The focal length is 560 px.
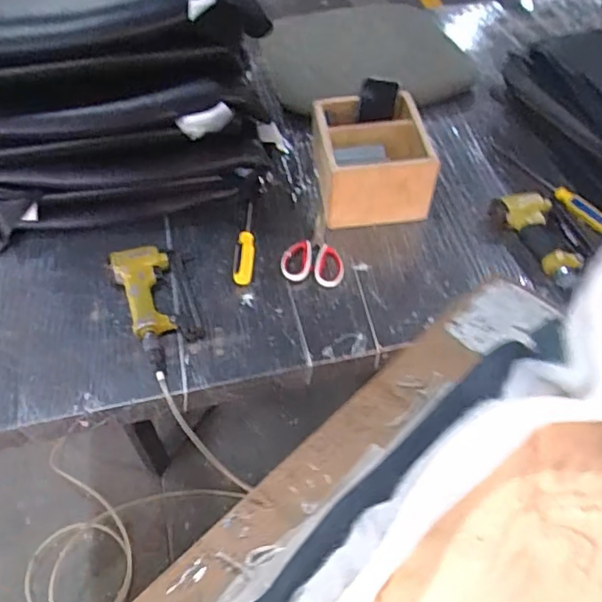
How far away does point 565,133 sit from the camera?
130.2 centimetres

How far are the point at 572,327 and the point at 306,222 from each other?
0.714 metres

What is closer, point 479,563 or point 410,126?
point 479,563

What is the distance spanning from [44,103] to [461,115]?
3.208ft

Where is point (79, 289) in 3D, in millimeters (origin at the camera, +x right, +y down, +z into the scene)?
(-407, -21, 1020)

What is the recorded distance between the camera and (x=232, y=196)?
1.135 metres

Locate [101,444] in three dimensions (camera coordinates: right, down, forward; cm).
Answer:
(-59.2, 42.6, 164.8)

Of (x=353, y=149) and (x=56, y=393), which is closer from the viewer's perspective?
(x=56, y=393)

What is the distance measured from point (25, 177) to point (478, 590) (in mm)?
955

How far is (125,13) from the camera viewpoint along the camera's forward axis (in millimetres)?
857

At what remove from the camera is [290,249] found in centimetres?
104.8

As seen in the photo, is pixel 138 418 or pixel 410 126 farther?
pixel 410 126

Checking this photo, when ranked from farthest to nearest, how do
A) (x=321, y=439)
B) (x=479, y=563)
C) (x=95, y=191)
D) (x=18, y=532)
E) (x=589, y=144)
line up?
1. (x=18, y=532)
2. (x=589, y=144)
3. (x=95, y=191)
4. (x=321, y=439)
5. (x=479, y=563)

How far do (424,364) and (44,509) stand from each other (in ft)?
4.625

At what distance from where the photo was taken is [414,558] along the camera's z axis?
0.378m

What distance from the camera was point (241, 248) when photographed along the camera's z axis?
3.382 feet

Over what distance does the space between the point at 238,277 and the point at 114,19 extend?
0.451 m

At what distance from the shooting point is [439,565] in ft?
1.236

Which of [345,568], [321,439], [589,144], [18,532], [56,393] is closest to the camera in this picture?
[345,568]

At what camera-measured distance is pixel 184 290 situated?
3.188 ft

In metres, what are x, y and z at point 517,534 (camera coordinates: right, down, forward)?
(0.150, 0.163, 0.391)

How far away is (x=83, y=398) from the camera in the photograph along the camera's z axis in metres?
0.858

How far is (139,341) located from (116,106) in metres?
0.391
